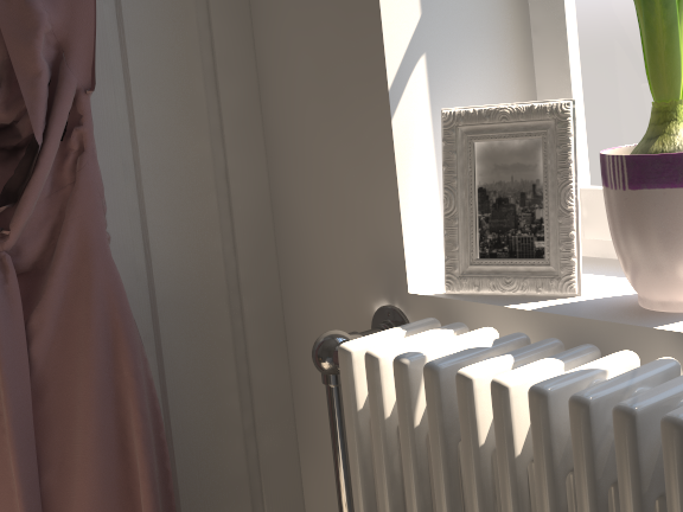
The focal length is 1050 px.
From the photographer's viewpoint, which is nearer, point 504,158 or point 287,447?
point 504,158

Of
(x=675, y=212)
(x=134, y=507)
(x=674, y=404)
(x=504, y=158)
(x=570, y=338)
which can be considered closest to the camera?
(x=674, y=404)

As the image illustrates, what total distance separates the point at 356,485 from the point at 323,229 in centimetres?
38

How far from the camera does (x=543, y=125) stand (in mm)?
1198

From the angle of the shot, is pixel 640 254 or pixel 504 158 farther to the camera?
pixel 504 158

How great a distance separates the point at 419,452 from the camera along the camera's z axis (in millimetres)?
1090

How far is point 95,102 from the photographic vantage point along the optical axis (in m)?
1.35

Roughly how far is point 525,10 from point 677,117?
41 centimetres

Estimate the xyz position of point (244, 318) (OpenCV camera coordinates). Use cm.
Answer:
(-14, 9, 151)

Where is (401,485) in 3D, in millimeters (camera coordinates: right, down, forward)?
(65, 244, 1145)

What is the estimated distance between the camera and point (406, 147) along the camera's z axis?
129cm

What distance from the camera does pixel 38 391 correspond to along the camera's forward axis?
4.53ft

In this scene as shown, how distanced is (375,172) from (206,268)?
0.98 ft

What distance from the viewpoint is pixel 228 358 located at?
150 centimetres

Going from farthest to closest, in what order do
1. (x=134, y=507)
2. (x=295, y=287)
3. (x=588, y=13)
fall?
(x=295, y=287) > (x=134, y=507) > (x=588, y=13)

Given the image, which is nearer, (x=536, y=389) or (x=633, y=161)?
(x=536, y=389)

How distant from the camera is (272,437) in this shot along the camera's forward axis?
5.10ft

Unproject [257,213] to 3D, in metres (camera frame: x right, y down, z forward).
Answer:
(-0.12, -0.06, 1.51)

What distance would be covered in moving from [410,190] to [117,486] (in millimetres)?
532

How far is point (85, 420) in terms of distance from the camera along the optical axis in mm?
1363

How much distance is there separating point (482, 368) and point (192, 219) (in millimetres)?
577

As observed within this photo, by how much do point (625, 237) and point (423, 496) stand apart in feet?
1.10

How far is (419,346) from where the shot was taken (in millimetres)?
1144
